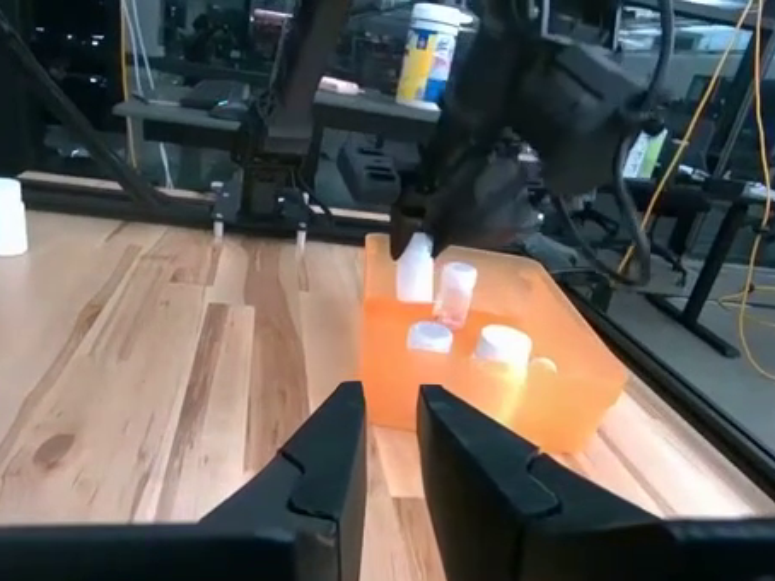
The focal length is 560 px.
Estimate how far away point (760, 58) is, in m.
3.341
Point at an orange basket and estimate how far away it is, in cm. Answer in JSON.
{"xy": [553, 409], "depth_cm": 37.6}
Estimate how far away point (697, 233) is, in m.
3.464
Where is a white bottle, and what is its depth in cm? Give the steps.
Pixel: (413, 264)
Edge pixels: (414, 233), (414, 301)
Apparent span = 301 - 233 = 68 px
True span ~ 6.3 cm
Distance from the camera = focal length * true span / apparent span = 560 * 6.3 / 68 = 51.9 cm
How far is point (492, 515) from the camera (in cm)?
6.7
